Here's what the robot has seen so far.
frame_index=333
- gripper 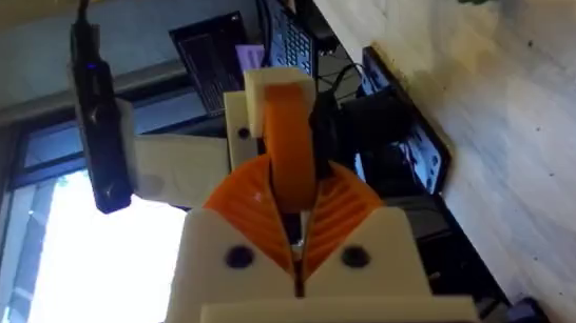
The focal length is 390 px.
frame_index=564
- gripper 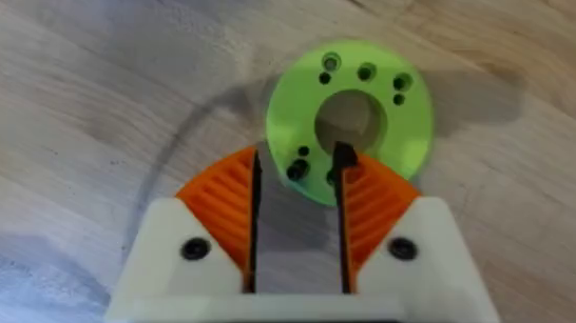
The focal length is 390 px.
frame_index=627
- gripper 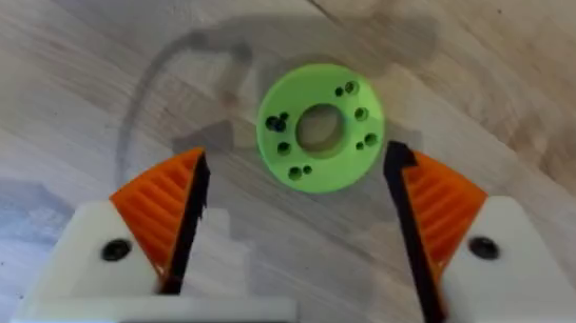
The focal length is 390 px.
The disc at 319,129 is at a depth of 27 cm.
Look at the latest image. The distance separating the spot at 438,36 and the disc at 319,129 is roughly 11 cm.
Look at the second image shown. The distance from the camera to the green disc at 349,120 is 22 cm.
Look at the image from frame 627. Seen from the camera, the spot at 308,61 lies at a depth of 27 cm.
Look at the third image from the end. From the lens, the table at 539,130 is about 26 cm away.
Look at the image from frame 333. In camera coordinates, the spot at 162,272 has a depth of 282 cm.
